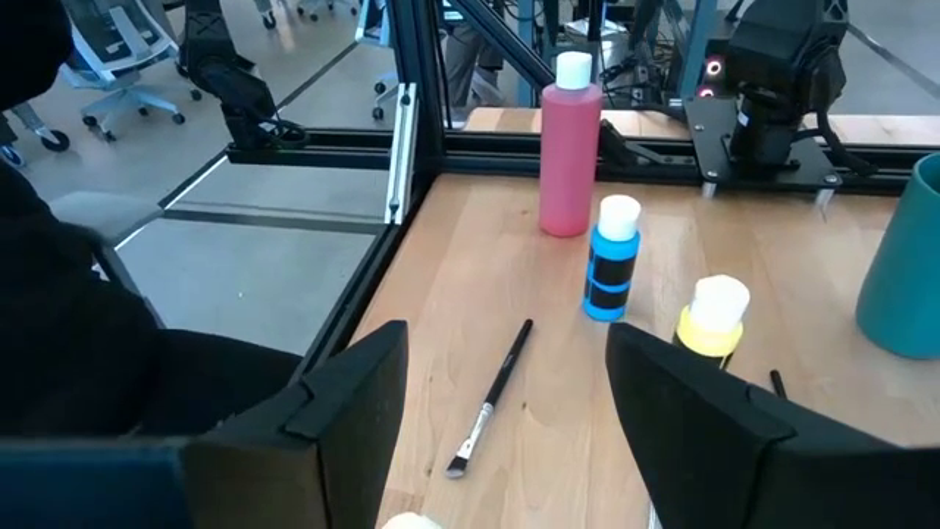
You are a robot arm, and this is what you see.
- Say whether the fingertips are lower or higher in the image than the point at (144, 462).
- The fingertips are higher in the image.
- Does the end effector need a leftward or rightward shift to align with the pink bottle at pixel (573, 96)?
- To line up with the pink bottle at pixel (573, 96), the gripper must shift right.
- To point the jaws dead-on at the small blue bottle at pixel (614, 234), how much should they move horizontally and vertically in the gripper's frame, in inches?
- Aligning the claw with the small blue bottle at pixel (614, 234) in the tool frame takes 3.5 inches to the right and 1.6 inches down.
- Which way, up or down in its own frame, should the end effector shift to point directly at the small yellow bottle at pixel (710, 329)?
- For pointing at the small yellow bottle at pixel (710, 329), the required vertical shift in the gripper's own frame is down.
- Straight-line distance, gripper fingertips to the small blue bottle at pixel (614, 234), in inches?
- The distance from the fingertips to the small blue bottle at pixel (614, 234) is 9.3 inches.
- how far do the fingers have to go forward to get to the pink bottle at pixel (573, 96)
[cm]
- In the gripper's forward direction, the gap from the tips to the pink bottle at pixel (573, 96) measures 30.4 centimeters.
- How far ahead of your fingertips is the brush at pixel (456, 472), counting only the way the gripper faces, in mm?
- The brush at pixel (456, 472) lies ahead of the gripper tips, along the gripper axis, by 132 millimeters.
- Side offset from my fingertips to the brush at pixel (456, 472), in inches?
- To line the gripper up with the brush at pixel (456, 472), it needs to move 0.7 inches to the left.
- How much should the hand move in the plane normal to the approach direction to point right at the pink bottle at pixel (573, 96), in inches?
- The alignment correction needed for the pink bottle at pixel (573, 96) in the tool frame is 2.9 inches to the right and 1.8 inches up.
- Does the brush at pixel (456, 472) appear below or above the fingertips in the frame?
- The brush at pixel (456, 472) appears below the fingertips in the frame.
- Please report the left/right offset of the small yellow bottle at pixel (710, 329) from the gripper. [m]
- The left/right displacement of the small yellow bottle at pixel (710, 329) relative to the tool tip is 0.122 meters to the right.
